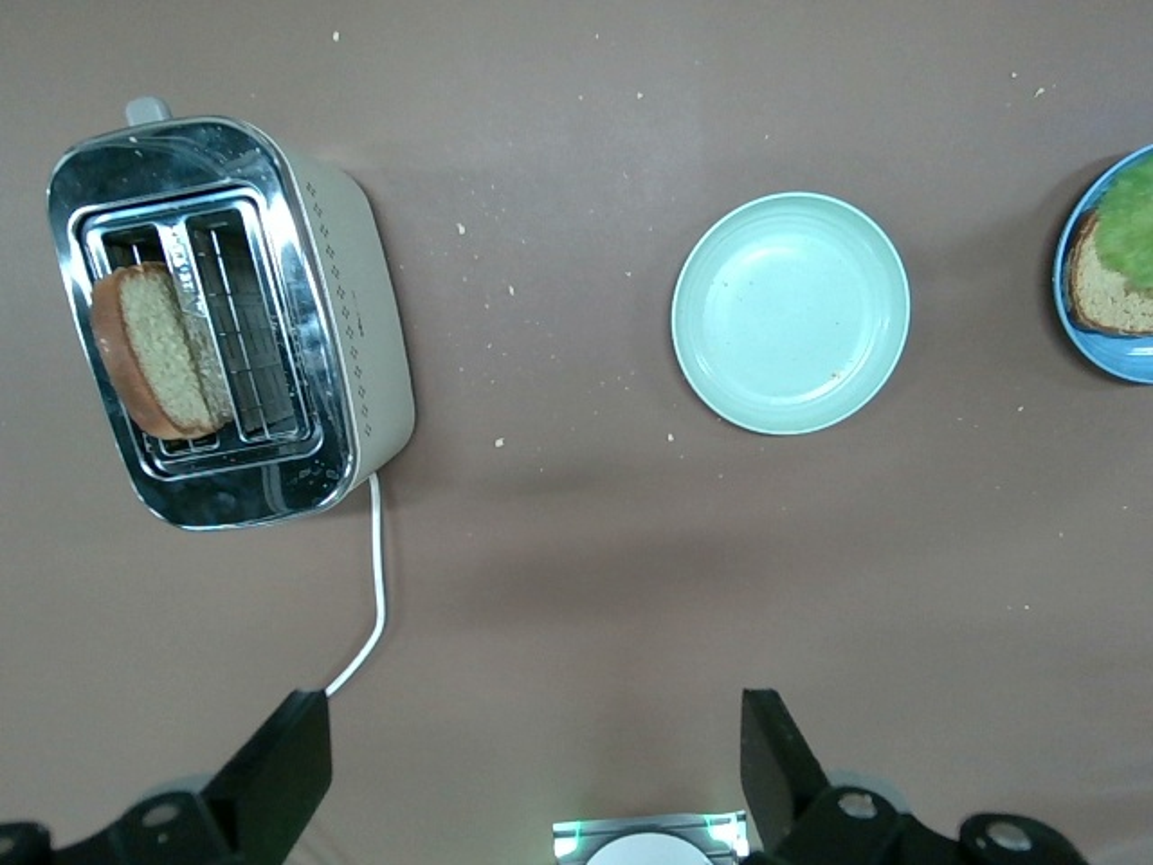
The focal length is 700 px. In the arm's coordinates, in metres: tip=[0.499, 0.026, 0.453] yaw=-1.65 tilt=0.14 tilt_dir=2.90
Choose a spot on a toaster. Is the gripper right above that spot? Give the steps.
Toaster: at (343, 307)
Where the gripper would land: (581, 393)
Offset right in the picture ≈ -0.149 m
Offset up in the picture ≈ 0.083 m
Picture right, in the arm's axes = (cos(yaw), sin(yaw)) = (cos(-1.65), sin(-1.65)) = (-0.079, -0.997)
Picture up, in the arm's axes = (-sin(yaw), cos(yaw)) = (0.997, -0.079)
Move = offset right × picture right + offset up × picture up = -0.149 × (-0.079, -0.997) + 0.083 × (0.997, -0.079) = (0.095, 0.142) m
Goal = tip + move = (0.499, 0.026) + (0.095, 0.142) = (0.594, 0.168) m
Length of the move = √(0.095² + 0.142²) = 0.171 m
Lined up (within 0.02 m)? 0.171 ≥ 0.02, so no
